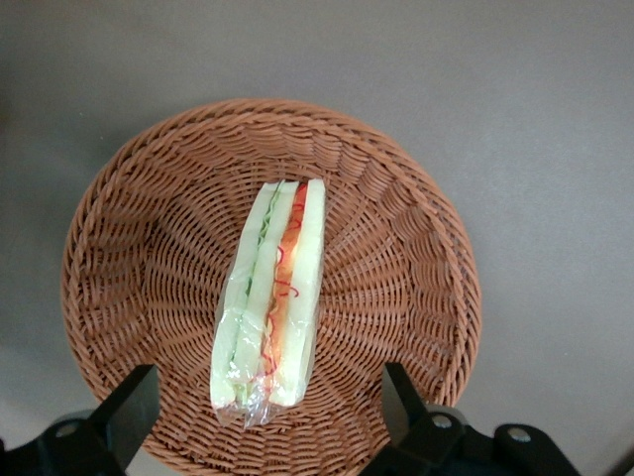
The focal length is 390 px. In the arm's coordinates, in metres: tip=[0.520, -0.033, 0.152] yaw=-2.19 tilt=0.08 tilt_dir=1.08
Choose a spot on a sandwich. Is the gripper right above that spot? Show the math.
Sandwich: at (269, 302)
Going straight down, the gripper lands at: (303, 322)
Error right in the image: about -0.019 m
Error up in the image: about 0.011 m
Image right, in the arm's axes = (cos(yaw), sin(yaw)) = (cos(-2.19), sin(-2.19)) = (-0.580, -0.814)
Image up, in the arm's axes = (-sin(yaw), cos(yaw)) = (0.814, -0.580)
Move = error right * image right + error up * image up = -0.019 * (-0.580, -0.814) + 0.011 * (0.814, -0.580) = (0.020, 0.009) m
New position = tip + move = (0.520, -0.033) + (0.020, 0.009) = (0.540, -0.024) m
Distance to move = sqrt(0.020^2 + 0.009^2) = 0.022 m
Lined up (within 0.02 m)? 0.022 >= 0.02, so no
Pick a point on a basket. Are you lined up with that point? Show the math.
Basket: at (396, 249)
Going straight down, the gripper lands at: (303, 322)
Error right in the image: about 0.061 m
Error up in the image: about 0.024 m
Image right, in the arm's axes = (cos(yaw), sin(yaw)) = (cos(-2.19), sin(-2.19)) = (-0.580, -0.814)
Image up, in the arm's axes = (-sin(yaw), cos(yaw)) = (0.814, -0.580)
Move = error right * image right + error up * image up = 0.061 * (-0.580, -0.814) + 0.024 * (0.814, -0.580) = (-0.016, -0.064) m
New position = tip + move = (0.520, -0.033) + (-0.016, -0.064) = (0.504, -0.097) m
Distance to move = sqrt((-0.016)^2 + (-0.064)^2) = 0.066 m
Lined up (within 0.02 m)? 0.066 >= 0.02, so no
